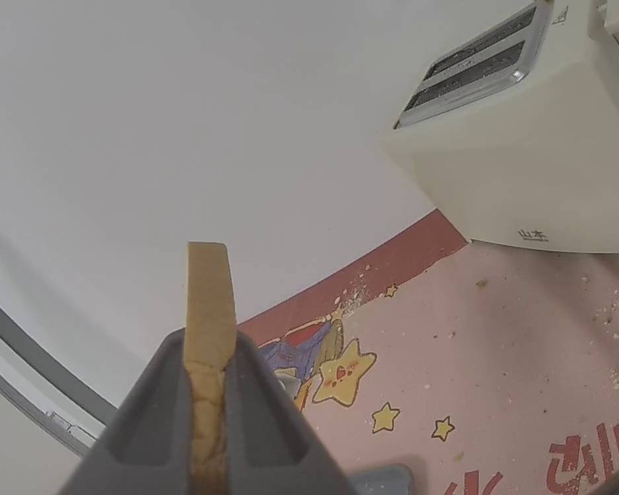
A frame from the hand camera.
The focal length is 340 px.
depth of the point at (x=316, y=129)
Answer:
Estimated at 42.5 cm.
What's the front-to-back distance from the point at (x=336, y=62) to the point at (x=68, y=300), relative to the camera?
Answer:
Estimated 56.8 cm.
how far apart the point at (x=98, y=404) and the point at (x=316, y=129)
Answer:
They're about 313.8 cm apart.
